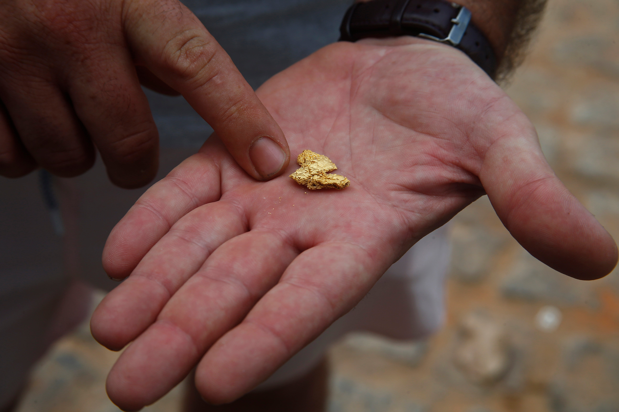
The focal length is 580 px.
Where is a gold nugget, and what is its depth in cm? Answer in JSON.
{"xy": [317, 172], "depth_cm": 20.6}
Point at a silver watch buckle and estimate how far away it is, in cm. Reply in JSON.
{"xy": [455, 28], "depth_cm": 23.6}
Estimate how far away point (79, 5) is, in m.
0.192
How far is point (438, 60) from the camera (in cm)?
21.7
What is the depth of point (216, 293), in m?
0.168
